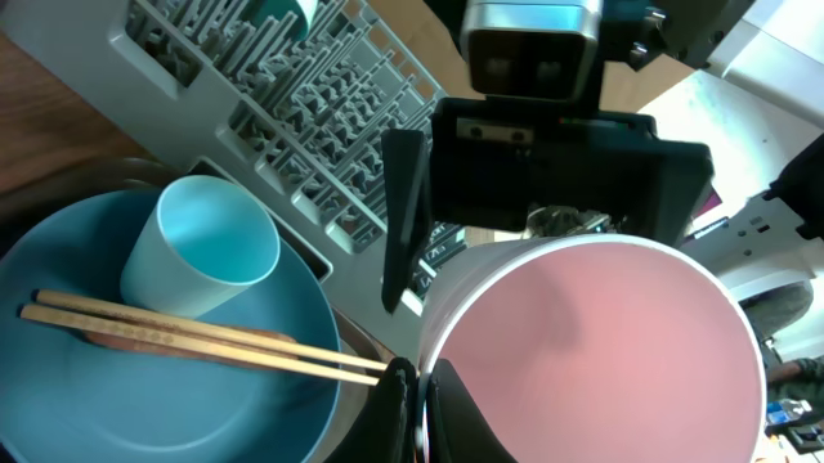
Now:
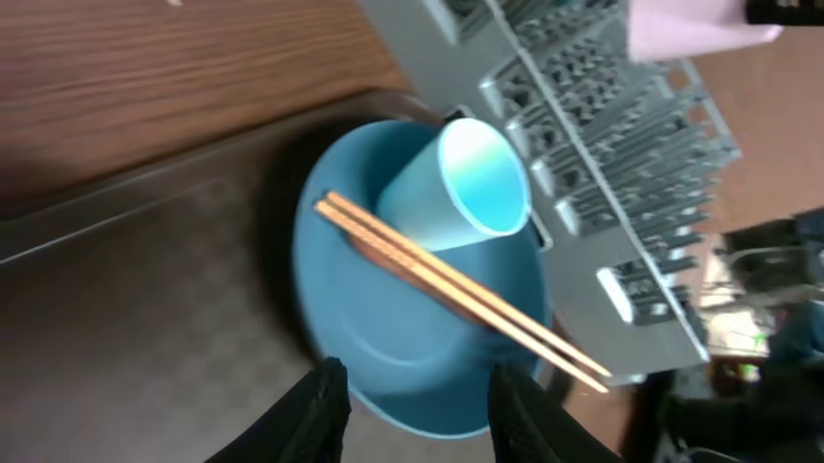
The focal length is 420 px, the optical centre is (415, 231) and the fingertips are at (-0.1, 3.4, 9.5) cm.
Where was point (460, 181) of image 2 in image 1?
[193, 246]
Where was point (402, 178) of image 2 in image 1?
[135, 253]
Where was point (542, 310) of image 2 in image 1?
[335, 336]
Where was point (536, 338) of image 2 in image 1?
[332, 365]
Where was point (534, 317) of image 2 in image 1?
[325, 345]
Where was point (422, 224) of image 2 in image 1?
[172, 294]
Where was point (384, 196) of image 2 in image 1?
[124, 274]
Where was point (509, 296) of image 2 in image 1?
[298, 333]
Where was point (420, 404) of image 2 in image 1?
out of view
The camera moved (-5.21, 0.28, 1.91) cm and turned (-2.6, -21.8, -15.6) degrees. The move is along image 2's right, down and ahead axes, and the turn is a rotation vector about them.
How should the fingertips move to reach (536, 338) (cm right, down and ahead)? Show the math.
Match in image 1: (332, 365)
Lens distortion: small
With the camera's turn undone = (332, 365) rotated by (2.6, 21.8, 15.6) degrees = (462, 337)
Shift in x = 462 - 536 = -74 px
Pixels from centre = 462 - 415 = 47 px
Depth = (focal length * move right - pixels from centre * move ahead) / shift = (420 * (-5.21) - 47 * 1.91) / (-74) = (-2188.2 - 89.77) / (-74) = -2277.97 / (-74) = 30.8 cm
Right of the camera = (x - centre x) * depth / focal length = (536 - 415) * 30.8 / 420 = 8.9 cm
Down from the camera = (y - centre y) * depth / focal length = (338 - 231) * 30.8 / 420 = 7.8 cm
Offset = (right, down, depth) - fingertips = (8.9, 7.8, 30.8) - (-0.1, 3.4, 9.5) = (9.0, 4.4, 21.3) cm
Between the fingers? no
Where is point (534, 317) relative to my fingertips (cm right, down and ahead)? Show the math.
Match in image 1: (325, 345)
Lens distortion: small
With the camera's turn undone = (325, 345) rotated by (2.6, 21.8, 15.6) degrees = (461, 317)
Shift in x = 461 - 534 = -73 px
Pixels from centre = 461 - 415 = 46 px
Depth = (focal length * move right - pixels from centre * move ahead) / shift = (420 * (-5.21) - 46 * 1.91) / (-73) = (-2188.2 - 87.86) / (-73) = -2276.06 / (-73) = 31.2 cm
Right of the camera = (x - centre x) * depth / focal length = (534 - 415) * 31.2 / 420 = 8.8 cm
Down from the camera = (y - centre y) * depth / focal length = (317 - 231) * 31.2 / 420 = 6.4 cm
Offset = (right, down, depth) - fingertips = (8.8, 6.4, 31.2) - (-0.1, 3.4, 9.5) = (8.9, 3.0, 21.7) cm
Between the fingers? no
